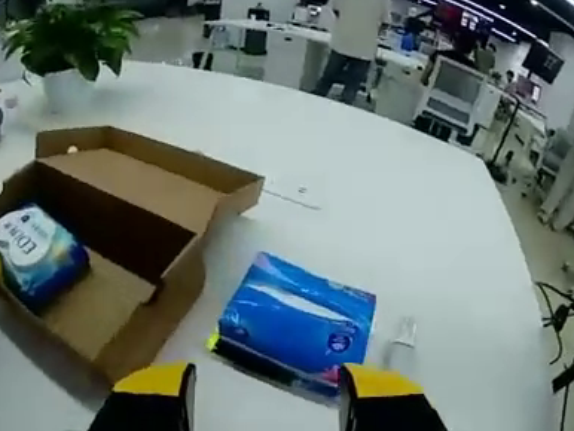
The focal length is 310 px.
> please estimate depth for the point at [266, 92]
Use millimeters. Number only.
927
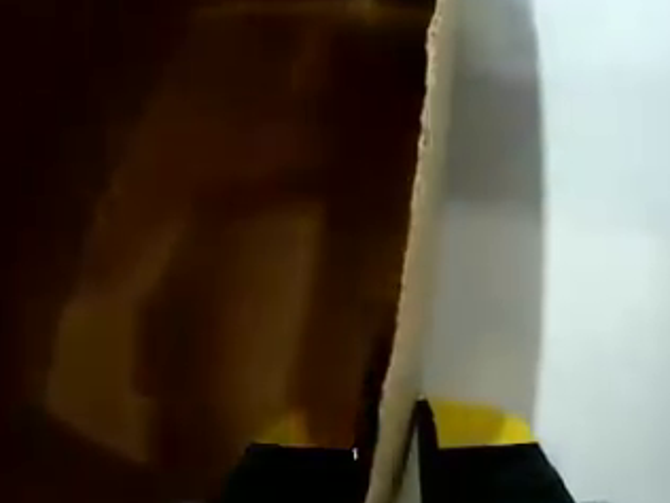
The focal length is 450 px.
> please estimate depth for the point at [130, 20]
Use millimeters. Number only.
174
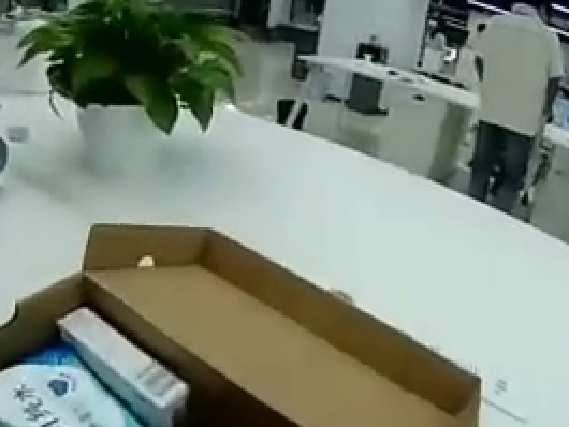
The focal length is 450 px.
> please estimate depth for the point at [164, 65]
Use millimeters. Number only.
647
